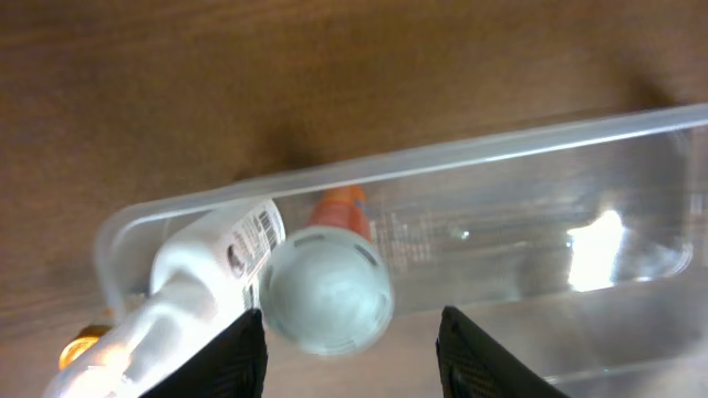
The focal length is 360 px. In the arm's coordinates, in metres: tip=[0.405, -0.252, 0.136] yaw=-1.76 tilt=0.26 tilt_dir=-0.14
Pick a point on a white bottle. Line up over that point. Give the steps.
White bottle: pixel (212, 259)
Where the gripper would land: (352, 326)
Offset right in the picture ≈ -0.055 m
Offset up in the picture ≈ 0.002 m
Picture right, in the arm's axes = (cos(yaw), sin(yaw)) = (cos(-1.76), sin(-1.76)) = (-0.188, -0.982)
Picture up, in the arm's axes = (-sin(yaw), cos(yaw)) = (0.982, -0.188)
Move = offset right * picture right + offset up * picture up = -0.055 * (-0.188, -0.982) + 0.002 * (0.982, -0.188) = (0.012, 0.054) m
New position = tip + move = (0.405, -0.252) + (0.012, 0.054) = (0.417, -0.198) m
Length of the move = sqrt(0.012^2 + 0.054^2) = 0.055 m
Lined up before the move (within 0.02 m)? 0.055 >= 0.02, so no
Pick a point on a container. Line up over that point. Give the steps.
Container: pixel (537, 222)
Where the gripper would land: (352, 326)
Offset right in the picture ≈ 0.116 m
Offset up in the picture ≈ -0.007 m (as if seen from straight overhead; perspective puts the point's pixel above the landing spot)
Picture right, in the arm's axes = (cos(yaw), sin(yaw)) = (cos(-1.76), sin(-1.76)) = (-0.188, -0.982)
Picture up, in the arm's axes = (-sin(yaw), cos(yaw)) = (0.982, -0.188)
Move = offset right * picture right + offset up * picture up = 0.116 * (-0.188, -0.982) + (-0.007) * (0.982, -0.188) = (-0.029, -0.113) m
New position = tip + move = (0.405, -0.252) + (-0.029, -0.113) = (0.376, -0.365) m
Length of the move = sqrt((-0.029)^2 + (-0.113)^2) = 0.117 m
Lined up before the move (within 0.02 m)? 0.117 >= 0.02, so no
